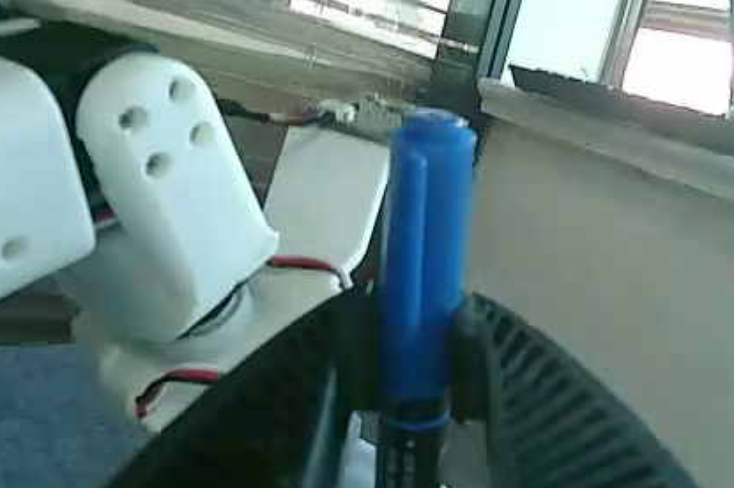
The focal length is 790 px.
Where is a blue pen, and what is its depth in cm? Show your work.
Pixel: (434, 145)
Endpoints: (381, 342), (449, 348)
Span in pixels = sqrt((449 - 381)^2 + (348 - 342)^2) = 68 px
Physical span ≈ 1.0 cm
Distance from the camera = focal length * physical span / span in pixels = 790 * 1.0 / 68 = 11.6 cm
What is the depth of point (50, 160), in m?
0.130
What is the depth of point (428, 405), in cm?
12.1
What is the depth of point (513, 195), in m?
0.721
